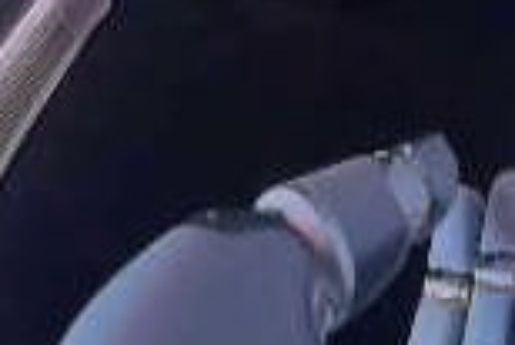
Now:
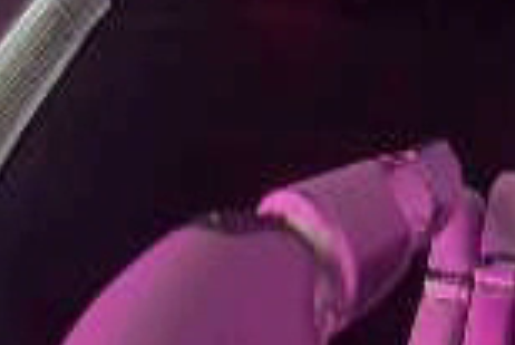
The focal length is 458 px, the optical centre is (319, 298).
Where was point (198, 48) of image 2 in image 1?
[200, 47]
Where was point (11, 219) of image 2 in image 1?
[15, 222]
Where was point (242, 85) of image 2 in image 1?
[244, 82]
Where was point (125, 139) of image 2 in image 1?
[127, 139]
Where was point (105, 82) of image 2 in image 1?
[107, 83]
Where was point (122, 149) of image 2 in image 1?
[124, 149]
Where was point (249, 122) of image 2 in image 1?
[251, 119]
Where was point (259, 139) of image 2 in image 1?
[261, 135]
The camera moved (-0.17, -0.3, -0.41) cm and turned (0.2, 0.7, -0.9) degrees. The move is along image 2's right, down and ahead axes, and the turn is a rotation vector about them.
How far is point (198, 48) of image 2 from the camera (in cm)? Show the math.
Same point in image 1: (200, 47)
Lens distortion: too large to triangulate
Depth by eye: about 98.7 cm
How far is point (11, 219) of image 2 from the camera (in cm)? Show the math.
Same point in image 1: (15, 222)
Lens distortion: too large to triangulate
Depth by eye: about 107.3 cm
